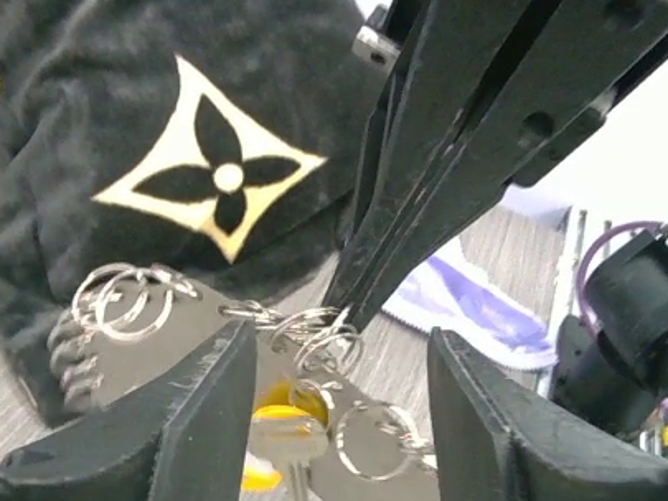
The surface at (594, 79) and the surface at (358, 135): distance? Answer in a sentence.
The distance separating the surface at (594, 79) and the surface at (358, 135) is roughly 369 millimetres.
Check whether the distance from the camera to the surface at (131, 333) exceeds 400 millimetres.
No
how far is it the surface at (304, 223) to the surface at (131, 333)
Answer in a sentence.
As the crow flies, the surface at (304, 223) to the surface at (131, 333) is 339 millimetres.
Is the surface at (622, 83) nearer the camera than the surface at (573, 353), or is it the reverse? Answer in a sentence.
When the surface at (622, 83) and the surface at (573, 353) are compared by distance to the camera, the closer is the surface at (622, 83).
Could you tell me how far apart the surface at (579, 350) and the surface at (573, 353) really are? Answer in a sentence.
The straight-line distance between the surface at (579, 350) and the surface at (573, 353) is 11 millimetres.
